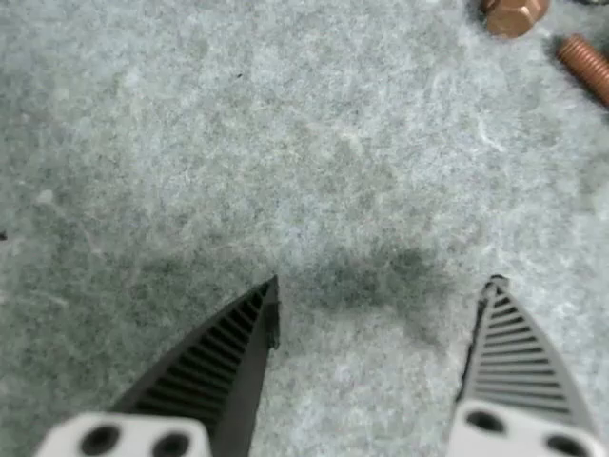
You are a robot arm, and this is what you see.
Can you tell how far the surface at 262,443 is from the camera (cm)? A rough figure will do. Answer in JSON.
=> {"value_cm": 13}
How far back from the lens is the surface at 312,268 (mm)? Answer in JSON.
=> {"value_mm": 134}
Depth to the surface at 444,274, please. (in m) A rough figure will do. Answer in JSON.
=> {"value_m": 0.13}
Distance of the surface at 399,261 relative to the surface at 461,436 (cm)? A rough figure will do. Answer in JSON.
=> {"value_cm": 7}
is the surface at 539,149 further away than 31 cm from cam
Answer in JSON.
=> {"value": false}
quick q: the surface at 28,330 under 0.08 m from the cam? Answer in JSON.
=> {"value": false}
